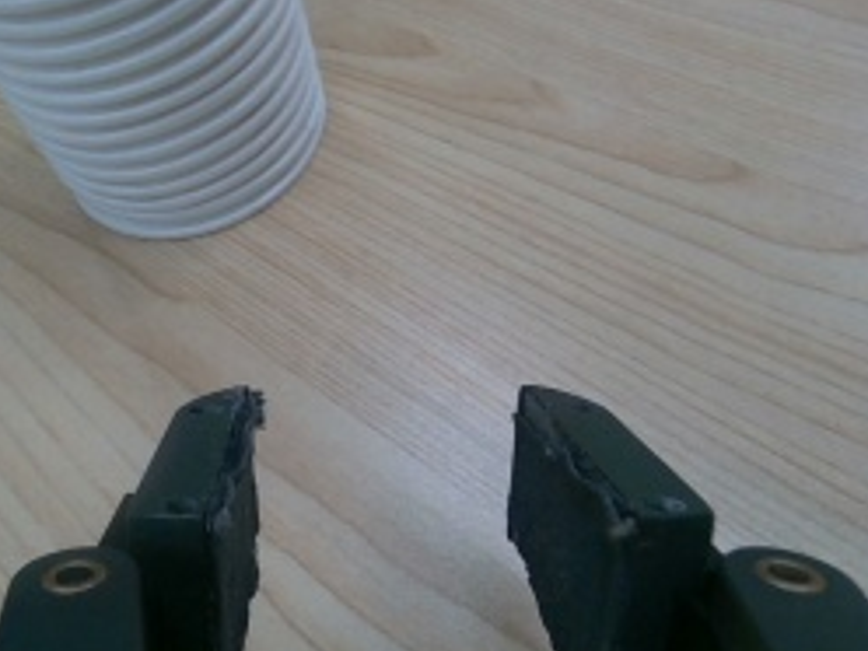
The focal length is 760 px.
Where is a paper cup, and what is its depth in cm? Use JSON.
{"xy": [159, 85], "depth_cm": 15.0}
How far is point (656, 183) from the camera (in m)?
0.167
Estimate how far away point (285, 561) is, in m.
0.148
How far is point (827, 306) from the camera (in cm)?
14.7
